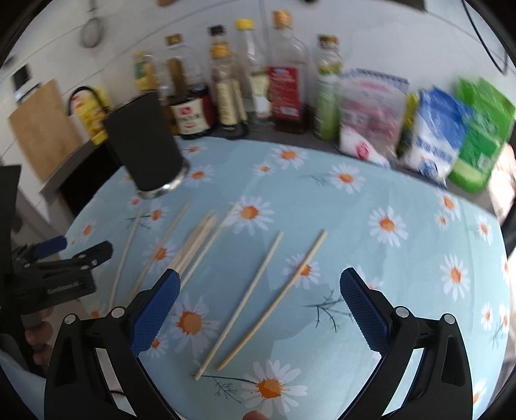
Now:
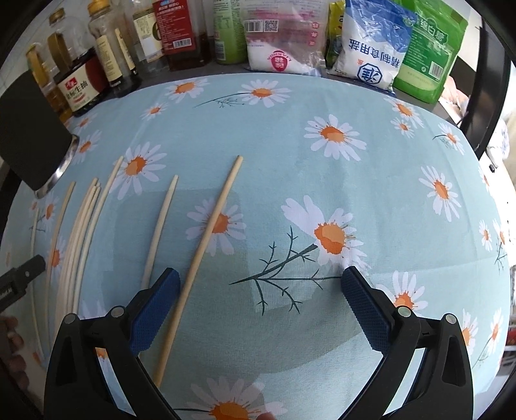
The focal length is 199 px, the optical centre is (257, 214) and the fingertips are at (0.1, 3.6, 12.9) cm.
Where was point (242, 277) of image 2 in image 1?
[310, 304]
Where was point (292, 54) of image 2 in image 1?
[372, 145]
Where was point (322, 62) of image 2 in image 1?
[393, 156]
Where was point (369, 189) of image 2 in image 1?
[399, 268]
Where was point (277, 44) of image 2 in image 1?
[363, 133]
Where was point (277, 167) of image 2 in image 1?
[346, 242]
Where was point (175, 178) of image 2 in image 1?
[281, 233]
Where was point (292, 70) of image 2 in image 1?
[370, 159]
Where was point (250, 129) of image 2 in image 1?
[334, 209]
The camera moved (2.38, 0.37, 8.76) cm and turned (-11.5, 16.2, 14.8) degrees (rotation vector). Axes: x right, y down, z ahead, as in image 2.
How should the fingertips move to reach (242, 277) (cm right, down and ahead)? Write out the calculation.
Match in image 1: (310, 304)
Lens distortion: too large to triangulate
Depth by eye: about 11.4 cm
Right of the camera = (x - centre x) * depth / focal length = (242 - 257) * 11.4 / 199 = -0.9 cm
Down from the camera = (y - centre y) * depth / focal length = (277 - 214) * 11.4 / 199 = 3.6 cm
From the fingertips = (right, down, depth) - fingertips = (-0.9, 3.6, 11.4) - (0.1, 3.6, 12.9) = (-1.0, 0.0, -1.5) cm
Between the fingers? yes
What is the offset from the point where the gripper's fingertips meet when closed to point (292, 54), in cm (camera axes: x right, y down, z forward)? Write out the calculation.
Match in image 1: (372, 145)
Lens distortion: too large to triangulate
Depth by eye: about 19.2 cm
Right of the camera: about 4.4 cm
Down from the camera: about -20.7 cm
From the fingertips = (right, down, depth) - fingertips = (4.4, -20.7, 19.2) - (0.1, 3.6, 12.9) = (4.3, -24.3, 6.3) cm
Between the fingers? no
